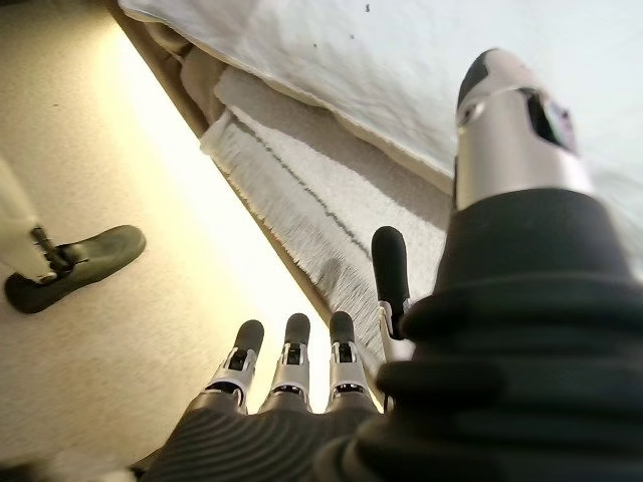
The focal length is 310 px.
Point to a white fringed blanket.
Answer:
[302,201]

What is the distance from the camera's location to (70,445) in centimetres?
37.4

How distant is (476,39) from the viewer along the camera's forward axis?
0.608 ft

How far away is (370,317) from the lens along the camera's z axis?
0.862ft

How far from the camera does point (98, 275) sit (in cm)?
46.1

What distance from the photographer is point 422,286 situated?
245mm

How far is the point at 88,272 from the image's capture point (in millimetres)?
455

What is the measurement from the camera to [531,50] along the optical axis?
0.591 ft

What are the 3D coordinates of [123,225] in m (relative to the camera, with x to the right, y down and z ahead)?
(-0.323, -0.035, 0.501)

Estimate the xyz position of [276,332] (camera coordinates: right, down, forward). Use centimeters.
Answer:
(-6.8, 13.2, 47.3)

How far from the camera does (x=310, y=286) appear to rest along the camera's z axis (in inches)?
11.89
